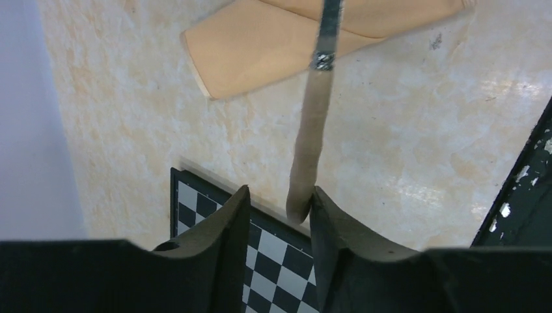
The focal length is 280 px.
What's the fingertip-to-target distance if the target is the cloth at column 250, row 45, in cm?

17.1 cm

